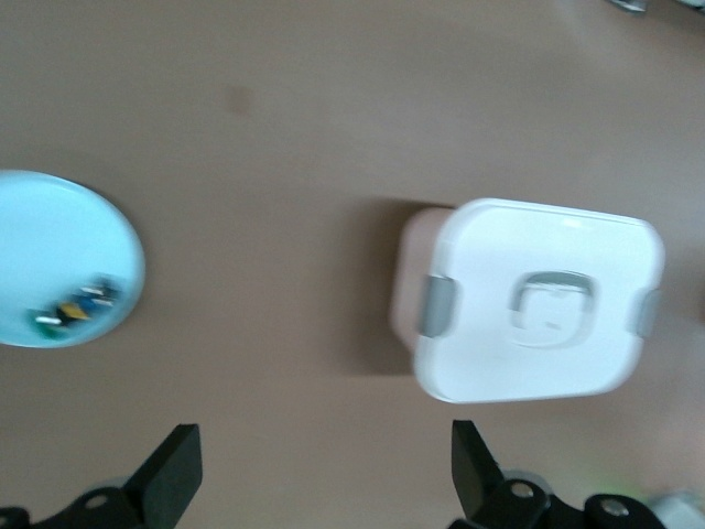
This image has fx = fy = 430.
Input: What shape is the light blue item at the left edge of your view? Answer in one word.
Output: Round
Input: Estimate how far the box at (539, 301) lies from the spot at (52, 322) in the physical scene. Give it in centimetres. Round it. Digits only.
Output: 53
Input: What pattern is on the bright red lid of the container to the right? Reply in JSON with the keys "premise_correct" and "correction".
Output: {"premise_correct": false, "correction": "The container's lid is white, not bright red, and it has no printed pattern that can be seen."}
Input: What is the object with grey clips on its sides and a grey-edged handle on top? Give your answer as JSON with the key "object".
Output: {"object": "lidded storage container"}
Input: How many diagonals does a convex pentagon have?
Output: A convex pentagon has five diagonals.
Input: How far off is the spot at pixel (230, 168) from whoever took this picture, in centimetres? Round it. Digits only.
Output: 49
